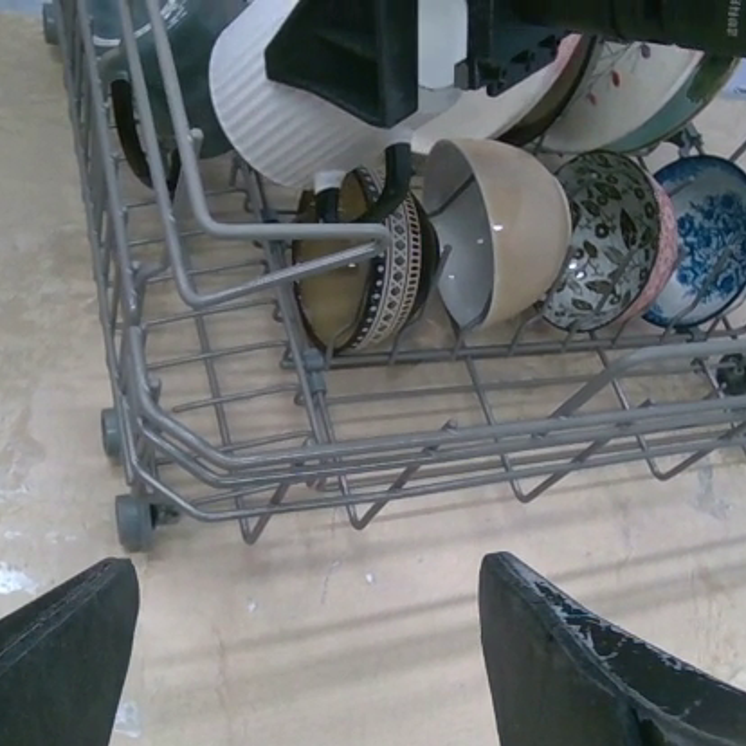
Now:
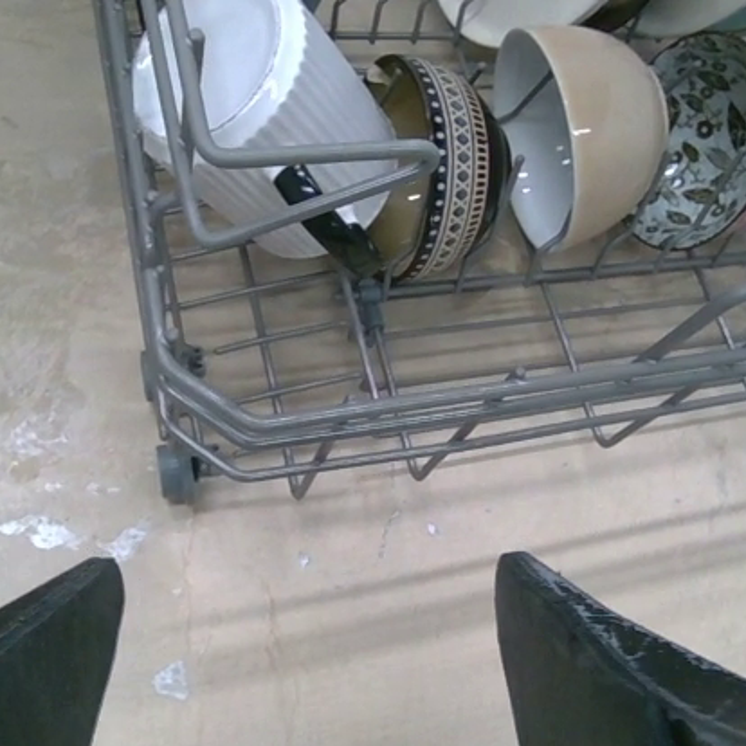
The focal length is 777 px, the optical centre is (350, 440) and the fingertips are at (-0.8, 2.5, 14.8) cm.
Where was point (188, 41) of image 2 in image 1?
[189, 136]
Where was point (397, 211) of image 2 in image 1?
[339, 290]
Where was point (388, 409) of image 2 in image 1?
[340, 453]
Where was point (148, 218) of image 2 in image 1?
[132, 283]
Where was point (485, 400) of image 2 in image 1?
[423, 448]
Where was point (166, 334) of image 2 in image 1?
[148, 381]
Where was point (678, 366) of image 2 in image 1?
[585, 422]
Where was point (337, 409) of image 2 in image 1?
[297, 452]
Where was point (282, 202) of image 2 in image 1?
[252, 274]
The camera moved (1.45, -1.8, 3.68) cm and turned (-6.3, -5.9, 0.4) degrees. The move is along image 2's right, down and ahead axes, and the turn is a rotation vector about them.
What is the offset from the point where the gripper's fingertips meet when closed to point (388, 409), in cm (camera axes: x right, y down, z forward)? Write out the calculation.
Same point in image 1: (340, 453)
Lens distortion: small
Corrected for the turn = (340, 453) rotated by (6.3, 5.9, -0.4) degrees = (420, 367)
Shift in y = 367 - 409 = -42 px
Pixels from centre = 367 - 440 = -73 px
Depth = (focal length · move down - pixels from centre · move ahead) / shift = (777 · (-1.8) - (-73) · 3.68) / (-42) = (-1398.6 - (-268.64)) / (-42) = -1129.96 / (-42) = 26.9 cm
Right of the camera = (x - centre x) · depth / focal length = (388 - 350) · 26.9 / 777 = 1.3 cm
Down from the camera = (y - centre y) · depth / focal length = (409 - 440) · 26.9 / 777 = -1.1 cm
From the fingertips = (right, down, depth) - fingertips = (1.3, -1.1, 26.9) - (-0.8, 2.5, 14.8) = (2.1, -3.6, 12.1) cm
Between the fingers? no
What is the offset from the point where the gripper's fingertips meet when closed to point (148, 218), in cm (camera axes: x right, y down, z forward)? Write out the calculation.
Same point in image 1: (132, 283)
Lens distortion: small
Corrected for the turn = (132, 283) rotated by (6.3, 5.9, -0.4) degrees = (210, 198)
Shift in x = 210 - 148 = 62 px
Pixels from centre = 210 - 350 = -140 px
Depth = (focal length · move right - pixels from centre · move ahead) / shift = (777 · 1.45 - (-140) · 3.68) / 62 = (1126.65 - (-515.2)) / 62 = 1641.85 / 62 = 26.5 cm
Right of the camera = (x - centre x) · depth / focal length = (148 - 350) · 26.5 / 777 = -6.9 cm
Down from the camera = (y - centre y) · depth / focal length = (218 - 440) · 26.5 / 777 = -7.6 cm
From the fingertips = (right, down, depth) - fingertips = (-6.9, -7.6, 26.5) - (-0.8, 2.5, 14.8) = (-6.1, -10.1, 11.7) cm
Between the fingers? no
